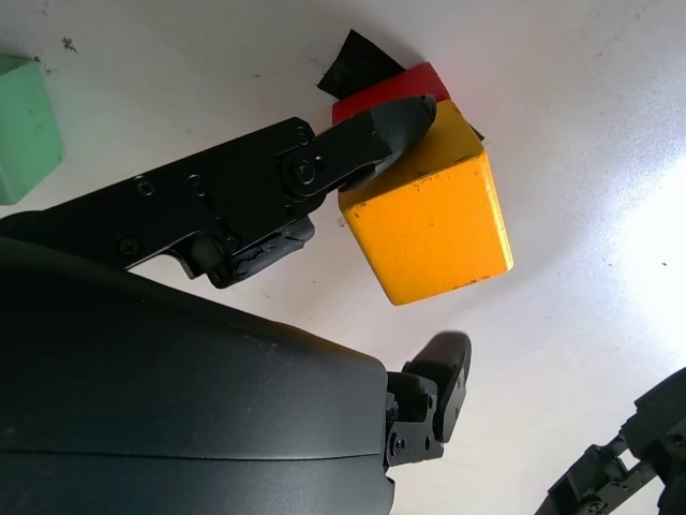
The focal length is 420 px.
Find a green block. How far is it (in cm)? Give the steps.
Pixel: (21, 129)
Opposite edges: (32, 59), (32, 189)
Apparent size = 189 - 59 = 130 px
True size ≈ 5.6 cm
Depth = focal length * true size / apparent size = 420 * 5.6 / 130 = 18.1 cm
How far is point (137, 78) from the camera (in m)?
0.193
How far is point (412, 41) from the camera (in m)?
0.189
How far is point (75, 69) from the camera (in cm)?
18.9
